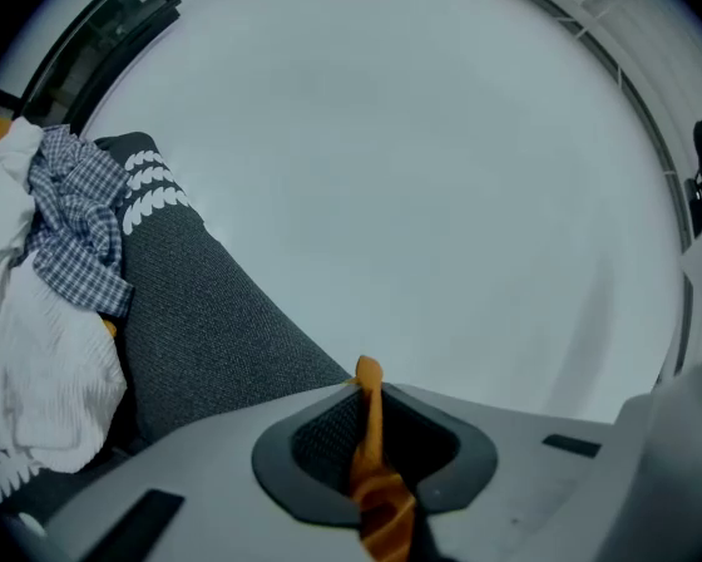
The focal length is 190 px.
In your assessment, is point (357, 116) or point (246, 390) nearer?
point (246, 390)

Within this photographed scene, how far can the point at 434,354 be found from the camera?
237mm

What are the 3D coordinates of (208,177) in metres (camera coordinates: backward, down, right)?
(-0.241, -0.162, -0.223)

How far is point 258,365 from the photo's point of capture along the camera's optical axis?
0.18 metres

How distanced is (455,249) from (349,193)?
161mm

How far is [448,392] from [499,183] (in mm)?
337

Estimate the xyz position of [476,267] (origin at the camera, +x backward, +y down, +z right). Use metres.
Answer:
(-0.232, -0.020, 0.177)

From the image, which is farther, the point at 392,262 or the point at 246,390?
the point at 392,262

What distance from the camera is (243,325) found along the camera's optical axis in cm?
18.9

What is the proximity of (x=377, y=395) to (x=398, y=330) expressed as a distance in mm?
152

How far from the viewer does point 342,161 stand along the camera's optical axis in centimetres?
23.5

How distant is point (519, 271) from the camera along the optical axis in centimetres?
22.9

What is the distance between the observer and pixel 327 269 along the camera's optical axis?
239mm

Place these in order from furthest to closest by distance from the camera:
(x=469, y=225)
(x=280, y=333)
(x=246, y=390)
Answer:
(x=469, y=225) > (x=280, y=333) > (x=246, y=390)

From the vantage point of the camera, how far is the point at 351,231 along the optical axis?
0.777 ft

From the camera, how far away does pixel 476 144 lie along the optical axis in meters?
0.23

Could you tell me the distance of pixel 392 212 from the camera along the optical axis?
23.5 cm

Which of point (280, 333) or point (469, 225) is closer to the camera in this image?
point (280, 333)

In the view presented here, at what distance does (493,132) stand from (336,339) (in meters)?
0.42

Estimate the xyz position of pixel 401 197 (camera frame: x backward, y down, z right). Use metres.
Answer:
(-0.234, -0.111, 0.066)

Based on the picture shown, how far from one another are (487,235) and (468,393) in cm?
24.8

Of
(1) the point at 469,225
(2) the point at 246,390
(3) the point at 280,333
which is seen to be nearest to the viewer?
(2) the point at 246,390

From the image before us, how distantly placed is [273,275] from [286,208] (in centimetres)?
8.9
